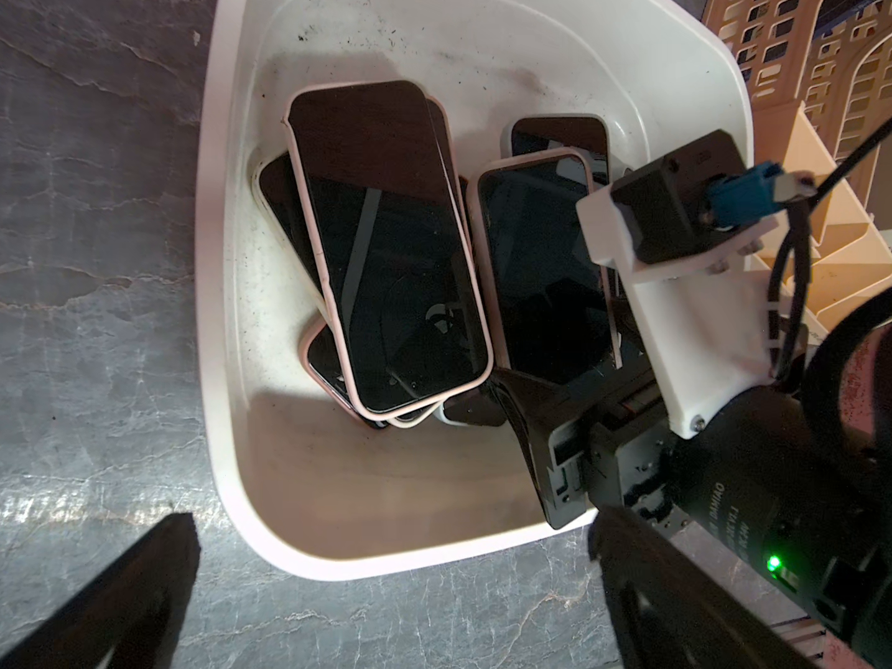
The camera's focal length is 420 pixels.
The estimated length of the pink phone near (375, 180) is 5.9 inches.
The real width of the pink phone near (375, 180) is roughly 3.0 inches.
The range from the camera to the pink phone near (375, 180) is 8.0 inches.
